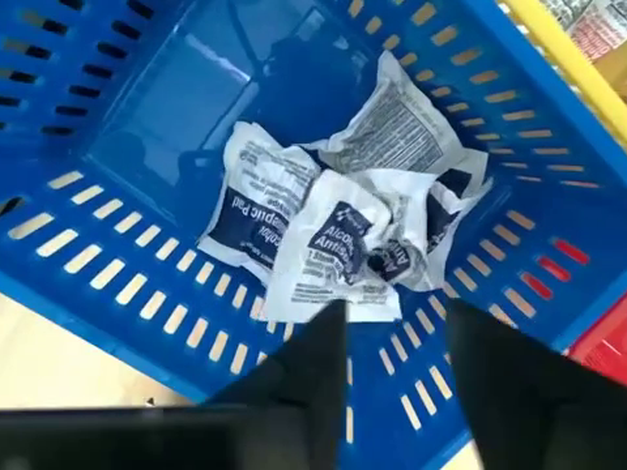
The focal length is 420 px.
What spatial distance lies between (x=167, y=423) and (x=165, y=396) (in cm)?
14.8

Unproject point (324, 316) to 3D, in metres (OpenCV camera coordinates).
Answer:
(0.003, 0.018, 0.094)

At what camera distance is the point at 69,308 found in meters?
0.100

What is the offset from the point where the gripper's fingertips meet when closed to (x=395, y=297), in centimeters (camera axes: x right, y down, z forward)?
(0.5, 0.0, 2.6)

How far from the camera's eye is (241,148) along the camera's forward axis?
137 millimetres

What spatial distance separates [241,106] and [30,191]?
0.062 metres

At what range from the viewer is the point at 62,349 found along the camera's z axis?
0.537 ft

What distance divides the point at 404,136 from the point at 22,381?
0.166 meters

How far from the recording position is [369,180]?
12.4 centimetres

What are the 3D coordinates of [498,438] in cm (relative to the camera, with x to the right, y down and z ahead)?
(3.3, 3.6, 7.2)

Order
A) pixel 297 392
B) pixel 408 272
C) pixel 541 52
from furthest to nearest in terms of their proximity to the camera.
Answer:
pixel 408 272
pixel 541 52
pixel 297 392

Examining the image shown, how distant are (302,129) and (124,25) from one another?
0.055m

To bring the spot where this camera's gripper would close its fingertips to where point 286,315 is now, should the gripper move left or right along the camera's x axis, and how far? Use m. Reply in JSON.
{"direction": "left", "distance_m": 0.029}

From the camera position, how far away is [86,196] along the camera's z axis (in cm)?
13.2

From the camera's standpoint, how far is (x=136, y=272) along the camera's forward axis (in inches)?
4.80

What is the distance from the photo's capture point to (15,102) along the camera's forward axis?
0.108m

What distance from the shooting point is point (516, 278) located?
125 millimetres

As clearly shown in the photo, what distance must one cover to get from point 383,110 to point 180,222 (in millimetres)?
76

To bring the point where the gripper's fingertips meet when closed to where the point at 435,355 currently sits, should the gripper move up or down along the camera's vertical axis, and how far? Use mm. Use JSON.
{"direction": "down", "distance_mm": 19}

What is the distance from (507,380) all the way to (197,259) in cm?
10.3

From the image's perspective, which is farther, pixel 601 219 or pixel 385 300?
pixel 385 300

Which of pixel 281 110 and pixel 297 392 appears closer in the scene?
pixel 297 392

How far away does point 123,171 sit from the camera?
0.463 feet

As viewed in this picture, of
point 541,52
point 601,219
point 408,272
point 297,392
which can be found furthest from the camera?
point 408,272

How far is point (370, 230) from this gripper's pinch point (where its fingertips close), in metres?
0.027

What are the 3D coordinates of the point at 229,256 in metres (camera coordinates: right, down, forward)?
(-0.027, 0.007, 0.144)

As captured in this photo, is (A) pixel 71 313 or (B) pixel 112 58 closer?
(A) pixel 71 313
